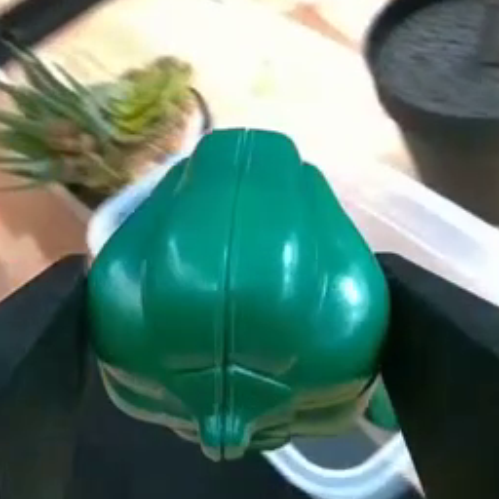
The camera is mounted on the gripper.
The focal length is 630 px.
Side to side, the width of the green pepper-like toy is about 4.5 centimetres.
